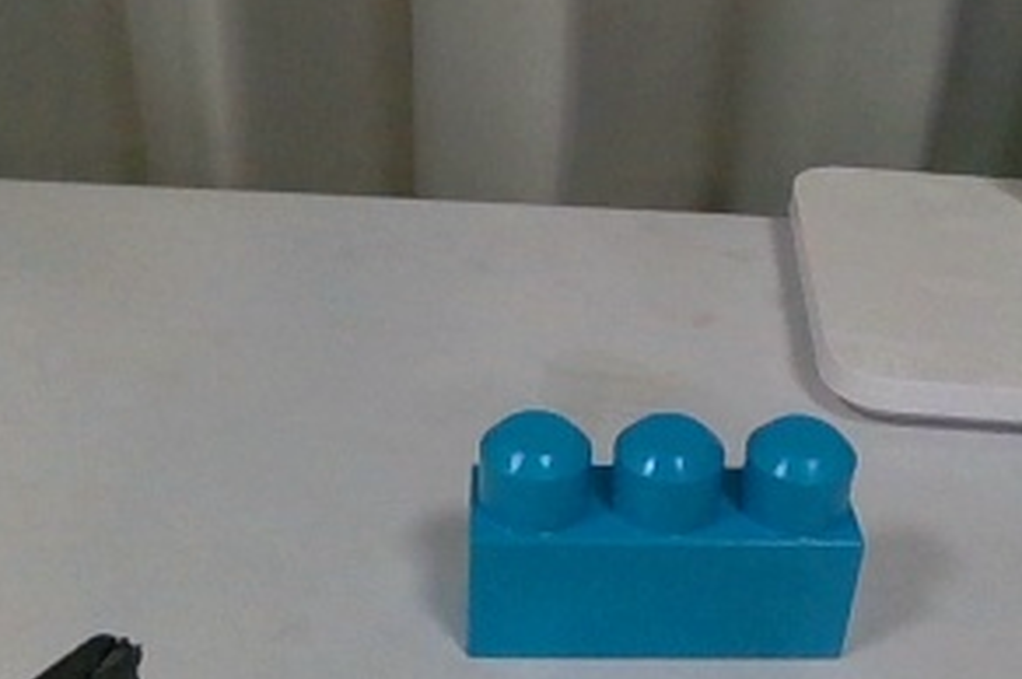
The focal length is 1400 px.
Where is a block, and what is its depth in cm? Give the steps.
Pixel: (663, 551)
Edge pixels: (470, 533), (859, 533)
Size in the image = 859 − 470 = 389 px
True size ≈ 9.2 cm
Depth = focal length × true size / size in the image = 1400 × 9.2 / 389 = 33.1 cm
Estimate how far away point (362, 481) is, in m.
0.405
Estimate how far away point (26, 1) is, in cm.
59.5
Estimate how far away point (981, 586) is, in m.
0.379
